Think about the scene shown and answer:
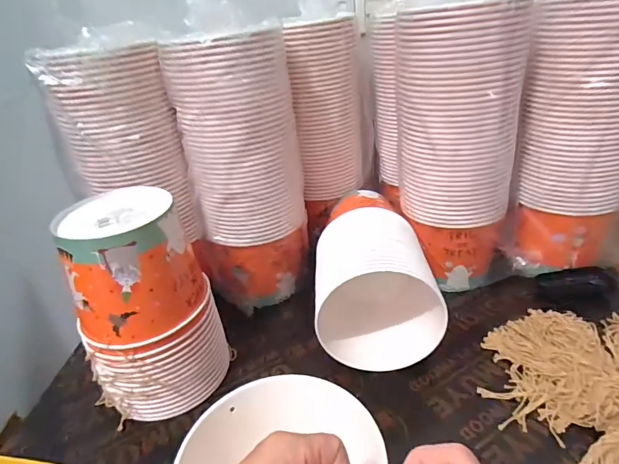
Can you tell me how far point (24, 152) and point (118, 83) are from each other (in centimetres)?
81.6

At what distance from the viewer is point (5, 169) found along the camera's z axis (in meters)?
1.061

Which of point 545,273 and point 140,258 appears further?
point 545,273

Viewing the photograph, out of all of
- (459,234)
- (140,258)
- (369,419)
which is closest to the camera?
(369,419)

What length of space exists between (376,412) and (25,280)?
1098 millimetres

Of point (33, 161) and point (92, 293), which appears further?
point (33, 161)

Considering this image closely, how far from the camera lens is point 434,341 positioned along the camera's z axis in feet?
1.662

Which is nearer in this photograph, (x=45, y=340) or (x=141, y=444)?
(x=141, y=444)

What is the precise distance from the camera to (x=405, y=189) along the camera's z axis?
2.082 ft

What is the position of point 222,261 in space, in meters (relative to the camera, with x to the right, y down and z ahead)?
(-0.144, 0.049, 0.660)

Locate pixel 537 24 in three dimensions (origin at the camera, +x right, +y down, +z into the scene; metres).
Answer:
(0.308, -0.281, 0.538)

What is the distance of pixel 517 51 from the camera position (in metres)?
0.499

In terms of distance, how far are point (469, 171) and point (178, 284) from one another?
41.8 centimetres

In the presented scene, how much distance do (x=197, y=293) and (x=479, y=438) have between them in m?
0.371

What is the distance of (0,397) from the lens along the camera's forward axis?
1160mm

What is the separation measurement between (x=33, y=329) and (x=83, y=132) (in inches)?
36.94

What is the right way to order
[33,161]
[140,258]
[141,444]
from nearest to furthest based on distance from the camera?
1. [140,258]
2. [141,444]
3. [33,161]

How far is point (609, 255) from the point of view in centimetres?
64.6

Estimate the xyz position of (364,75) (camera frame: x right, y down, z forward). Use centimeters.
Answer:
(9.8, -28.1, 71.2)

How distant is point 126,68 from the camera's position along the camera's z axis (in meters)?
0.502

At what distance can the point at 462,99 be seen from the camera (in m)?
0.522

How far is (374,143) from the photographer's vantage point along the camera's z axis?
766 millimetres

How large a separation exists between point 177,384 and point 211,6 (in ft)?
1.937
